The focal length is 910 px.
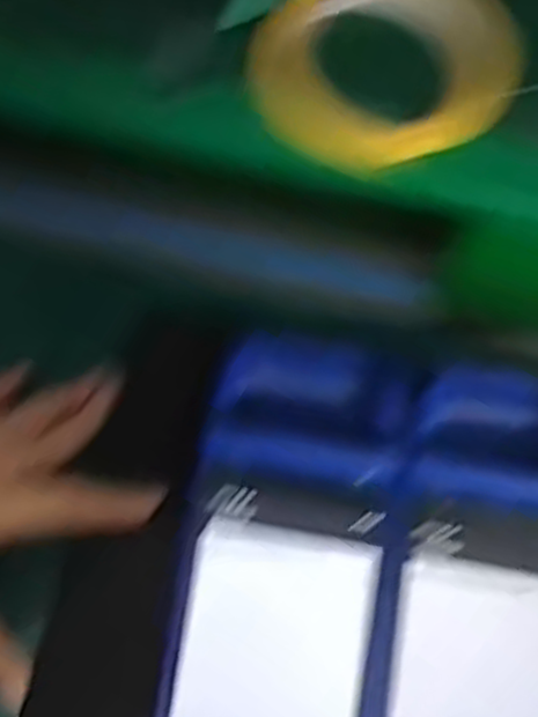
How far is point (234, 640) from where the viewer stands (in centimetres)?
34.7

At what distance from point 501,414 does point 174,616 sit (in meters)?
0.16

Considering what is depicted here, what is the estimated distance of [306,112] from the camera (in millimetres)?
382

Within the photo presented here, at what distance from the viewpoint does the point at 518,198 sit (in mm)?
424

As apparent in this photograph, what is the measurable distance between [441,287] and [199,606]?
191 mm

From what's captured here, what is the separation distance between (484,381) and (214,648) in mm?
156

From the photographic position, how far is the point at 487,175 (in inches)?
16.66

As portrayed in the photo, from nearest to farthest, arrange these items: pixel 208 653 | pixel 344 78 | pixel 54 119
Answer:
pixel 208 653 → pixel 344 78 → pixel 54 119

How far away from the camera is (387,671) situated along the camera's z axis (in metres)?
0.35

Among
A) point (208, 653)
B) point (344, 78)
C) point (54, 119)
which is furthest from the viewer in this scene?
point (54, 119)

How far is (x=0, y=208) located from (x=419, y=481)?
302 millimetres

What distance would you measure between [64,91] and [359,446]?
270 millimetres

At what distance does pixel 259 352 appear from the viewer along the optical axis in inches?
15.64

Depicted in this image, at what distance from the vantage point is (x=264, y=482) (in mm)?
362

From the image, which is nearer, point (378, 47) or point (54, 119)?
point (378, 47)

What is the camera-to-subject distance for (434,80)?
0.38 meters

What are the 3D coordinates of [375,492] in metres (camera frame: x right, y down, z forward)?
(0.043, 0.054, 0.364)

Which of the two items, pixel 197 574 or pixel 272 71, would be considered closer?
pixel 197 574

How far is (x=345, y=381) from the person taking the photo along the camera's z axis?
1.360ft

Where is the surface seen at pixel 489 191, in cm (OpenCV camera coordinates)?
(10.3, -7.8, 42.3)

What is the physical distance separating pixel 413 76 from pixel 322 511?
0.19 m

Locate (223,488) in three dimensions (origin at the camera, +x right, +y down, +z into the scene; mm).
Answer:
(-18, 52, 359)
